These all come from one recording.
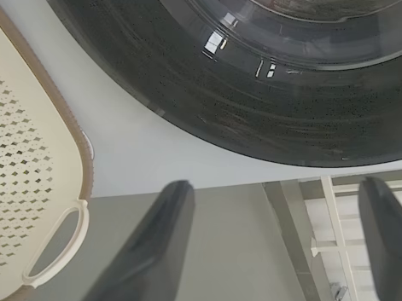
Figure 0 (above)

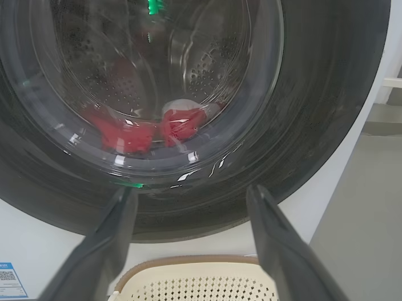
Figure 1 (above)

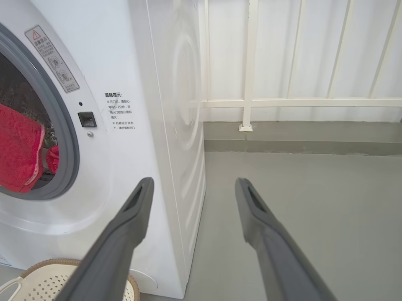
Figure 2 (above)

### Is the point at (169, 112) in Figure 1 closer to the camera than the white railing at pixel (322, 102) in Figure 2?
yes

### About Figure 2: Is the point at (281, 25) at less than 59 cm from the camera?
no

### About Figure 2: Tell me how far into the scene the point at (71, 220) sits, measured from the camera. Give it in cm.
40.2

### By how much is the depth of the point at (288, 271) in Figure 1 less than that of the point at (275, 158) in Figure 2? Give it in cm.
104.5

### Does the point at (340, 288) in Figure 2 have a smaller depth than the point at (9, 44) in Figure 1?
no

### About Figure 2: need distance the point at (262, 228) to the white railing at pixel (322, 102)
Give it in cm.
129.0

